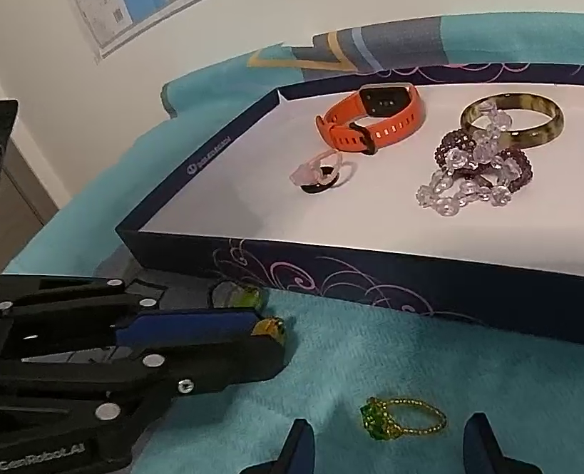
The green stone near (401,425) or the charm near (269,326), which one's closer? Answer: the green stone
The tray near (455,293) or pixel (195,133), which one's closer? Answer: the tray near (455,293)
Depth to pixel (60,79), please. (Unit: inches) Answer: 34.7 in
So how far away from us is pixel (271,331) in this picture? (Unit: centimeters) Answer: 16.9 cm
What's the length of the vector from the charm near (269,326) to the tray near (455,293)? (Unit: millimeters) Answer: 74 mm
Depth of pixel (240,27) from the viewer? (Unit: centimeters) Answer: 49.8 cm
